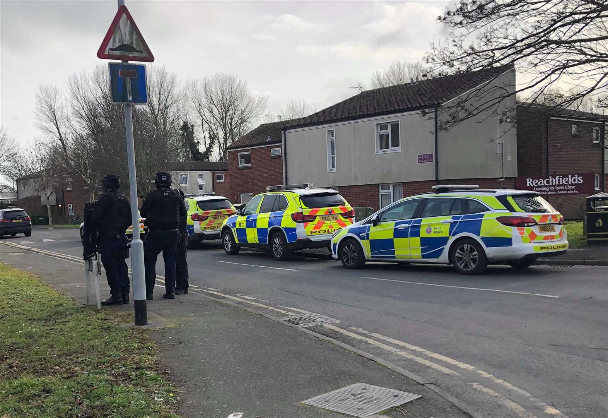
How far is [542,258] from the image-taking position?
12.5 m

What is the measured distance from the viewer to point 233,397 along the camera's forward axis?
4219 mm

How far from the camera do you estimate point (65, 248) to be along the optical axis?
21.6 m

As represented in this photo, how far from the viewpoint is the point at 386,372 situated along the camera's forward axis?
15.9 feet

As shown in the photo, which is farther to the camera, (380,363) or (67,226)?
(67,226)

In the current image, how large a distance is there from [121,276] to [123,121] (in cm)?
2727

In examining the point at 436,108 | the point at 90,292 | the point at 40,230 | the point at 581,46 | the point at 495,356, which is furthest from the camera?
the point at 40,230

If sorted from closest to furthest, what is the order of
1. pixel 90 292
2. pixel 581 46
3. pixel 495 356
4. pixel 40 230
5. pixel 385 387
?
1. pixel 385 387
2. pixel 495 356
3. pixel 90 292
4. pixel 581 46
5. pixel 40 230

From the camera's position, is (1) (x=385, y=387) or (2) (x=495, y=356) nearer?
(1) (x=385, y=387)

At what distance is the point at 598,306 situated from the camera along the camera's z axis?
7.38 m

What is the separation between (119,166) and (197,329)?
1113 inches

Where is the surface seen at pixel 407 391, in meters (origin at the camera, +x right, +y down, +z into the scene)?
(0.82, 1.44, 4.39)

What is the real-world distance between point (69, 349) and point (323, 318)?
10.4 ft

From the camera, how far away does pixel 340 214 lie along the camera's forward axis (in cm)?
1435

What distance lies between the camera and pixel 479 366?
508 centimetres

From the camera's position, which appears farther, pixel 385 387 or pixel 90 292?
pixel 90 292

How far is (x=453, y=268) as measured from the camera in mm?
11703

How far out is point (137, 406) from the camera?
392cm

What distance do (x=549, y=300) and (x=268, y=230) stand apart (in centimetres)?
824

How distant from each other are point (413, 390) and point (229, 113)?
5446cm

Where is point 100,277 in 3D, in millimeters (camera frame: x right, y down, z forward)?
(-4469, 1501, 12188)

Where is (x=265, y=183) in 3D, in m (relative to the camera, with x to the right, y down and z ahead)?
(-2.26, -1.49, 32.19)

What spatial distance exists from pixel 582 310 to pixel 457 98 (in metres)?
16.7
